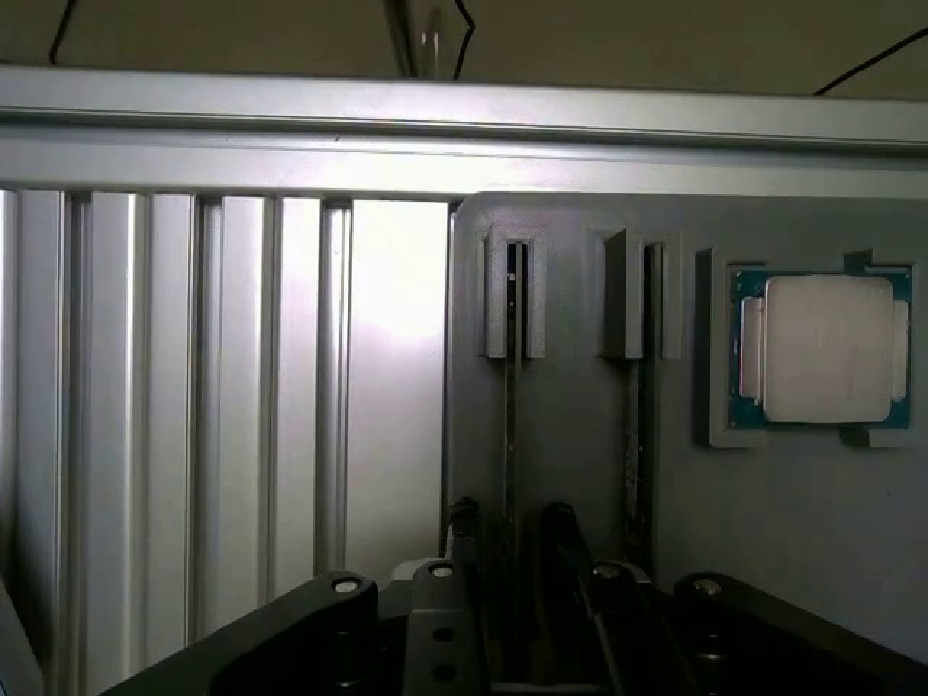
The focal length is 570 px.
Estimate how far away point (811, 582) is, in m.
0.173
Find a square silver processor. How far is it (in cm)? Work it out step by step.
Location: (827, 337)
Endpoints: (741, 348), (906, 348)
Span in pixels = 906 - 741 = 165 px
Physical span ≈ 4.8 cm
Depth = focal length * physical span / span in pixels = 570 * 4.8 / 165 = 16.6 cm
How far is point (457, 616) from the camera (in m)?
0.090
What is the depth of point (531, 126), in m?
0.176
